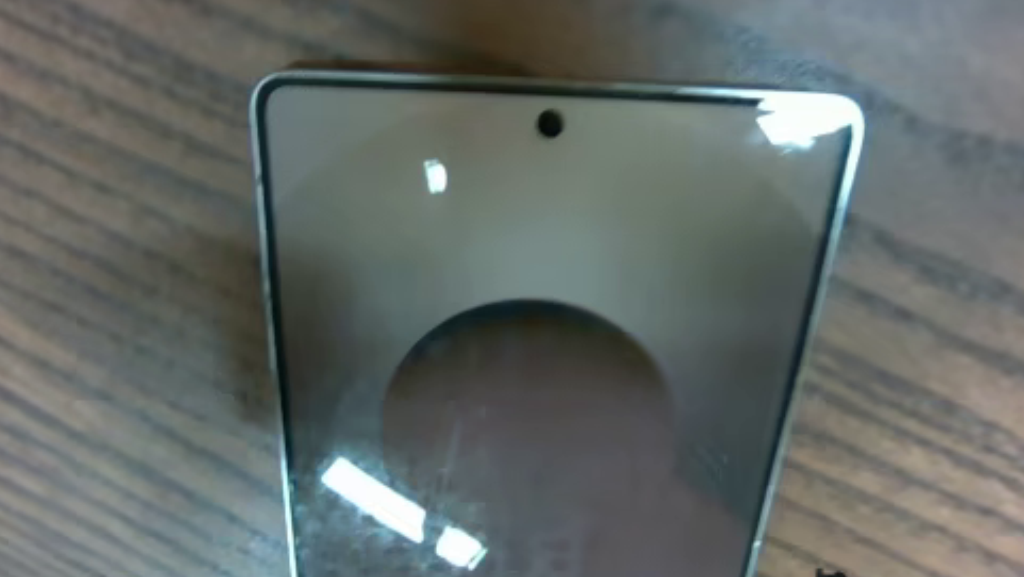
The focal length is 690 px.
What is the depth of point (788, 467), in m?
0.121
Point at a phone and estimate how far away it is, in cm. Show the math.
Pixel: (550, 243)
Opposite edges: (282, 414), (788, 414)
Apparent span = 788 - 282 = 506 px
True span: about 8.5 cm
Depth = focal length * true span / apparent span = 690 * 8.5 / 506 = 11.6 cm
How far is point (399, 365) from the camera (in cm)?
11.2
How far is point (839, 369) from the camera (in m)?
0.113
